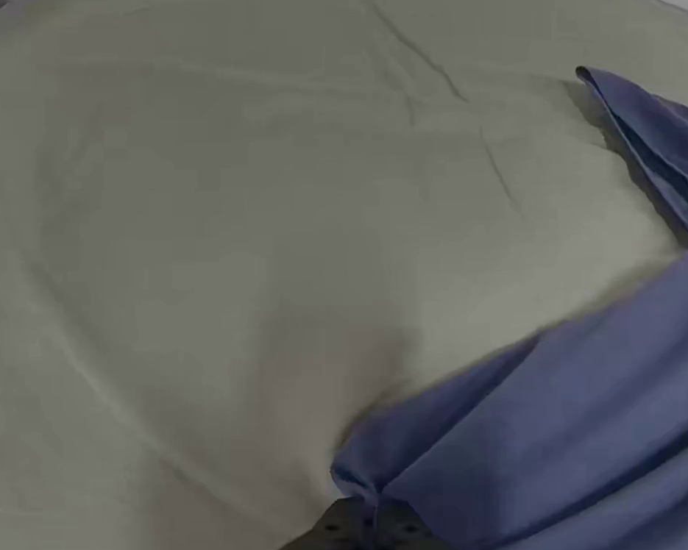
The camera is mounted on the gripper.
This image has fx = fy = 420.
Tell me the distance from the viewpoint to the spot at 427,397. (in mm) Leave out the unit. 121
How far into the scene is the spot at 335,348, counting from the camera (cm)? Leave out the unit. 13.0
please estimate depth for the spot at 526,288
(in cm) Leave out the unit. 14.4
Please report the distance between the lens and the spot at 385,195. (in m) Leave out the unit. 0.170
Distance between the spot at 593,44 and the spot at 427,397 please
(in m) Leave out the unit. 0.390
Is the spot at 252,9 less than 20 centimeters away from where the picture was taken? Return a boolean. false
